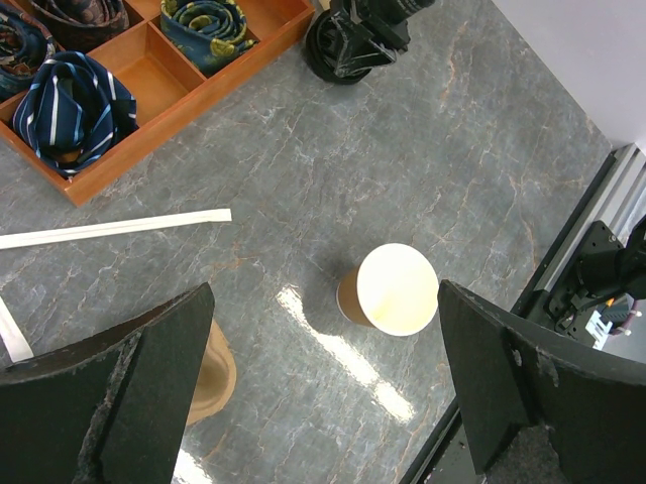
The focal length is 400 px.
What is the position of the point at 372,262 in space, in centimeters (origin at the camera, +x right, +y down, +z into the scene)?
(4.2, 1.8, 37.9)

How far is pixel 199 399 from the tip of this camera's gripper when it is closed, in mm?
253

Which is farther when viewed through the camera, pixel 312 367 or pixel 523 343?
pixel 312 367

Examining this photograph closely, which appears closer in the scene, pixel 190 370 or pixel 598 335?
pixel 190 370

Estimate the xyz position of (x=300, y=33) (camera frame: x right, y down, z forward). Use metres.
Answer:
(-0.036, -0.264, 0.495)

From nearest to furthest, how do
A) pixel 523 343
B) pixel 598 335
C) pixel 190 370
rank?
pixel 523 343, pixel 190 370, pixel 598 335

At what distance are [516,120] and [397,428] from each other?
0.494m

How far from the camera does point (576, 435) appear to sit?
0.221 ft

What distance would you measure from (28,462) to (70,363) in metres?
0.018

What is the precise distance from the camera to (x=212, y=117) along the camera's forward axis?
44.9 centimetres

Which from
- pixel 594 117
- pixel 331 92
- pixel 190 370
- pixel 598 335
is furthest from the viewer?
pixel 594 117

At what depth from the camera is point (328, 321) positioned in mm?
444

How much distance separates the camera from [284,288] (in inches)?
17.13

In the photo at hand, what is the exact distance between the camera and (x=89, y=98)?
0.351 m

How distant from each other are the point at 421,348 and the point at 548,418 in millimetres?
418

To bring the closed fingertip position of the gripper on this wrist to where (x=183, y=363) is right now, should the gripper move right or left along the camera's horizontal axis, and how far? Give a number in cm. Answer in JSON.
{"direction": "left", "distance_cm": 4.2}

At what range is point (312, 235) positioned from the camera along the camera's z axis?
460mm

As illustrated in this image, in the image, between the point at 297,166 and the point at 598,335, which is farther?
the point at 598,335

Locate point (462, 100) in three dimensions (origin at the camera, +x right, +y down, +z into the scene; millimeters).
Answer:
(201, -215, 592)

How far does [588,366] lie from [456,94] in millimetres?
592

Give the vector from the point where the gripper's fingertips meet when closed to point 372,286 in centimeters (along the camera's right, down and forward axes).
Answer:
(4.3, 2.3, 22.6)

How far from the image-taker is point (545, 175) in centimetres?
62.0

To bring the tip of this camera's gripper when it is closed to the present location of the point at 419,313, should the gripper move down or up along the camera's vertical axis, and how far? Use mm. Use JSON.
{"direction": "down", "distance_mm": 49}

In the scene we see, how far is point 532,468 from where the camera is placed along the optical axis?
0.083m

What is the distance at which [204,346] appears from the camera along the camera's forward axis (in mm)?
140

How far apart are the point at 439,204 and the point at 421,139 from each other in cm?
9.4

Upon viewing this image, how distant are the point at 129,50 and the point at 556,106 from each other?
64.9cm
